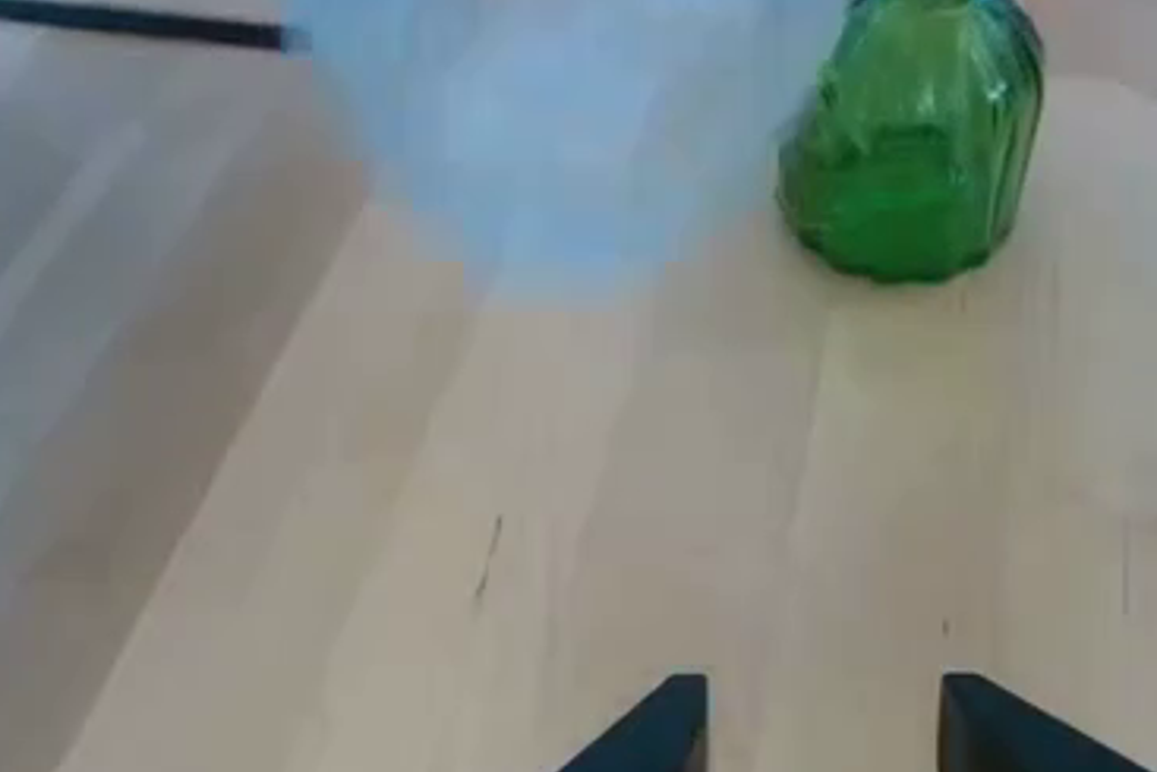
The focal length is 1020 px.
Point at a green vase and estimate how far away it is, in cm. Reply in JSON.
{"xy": [909, 149], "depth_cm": 24.3}
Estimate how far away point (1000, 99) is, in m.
0.239
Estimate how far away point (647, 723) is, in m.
0.091
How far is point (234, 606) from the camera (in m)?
0.224
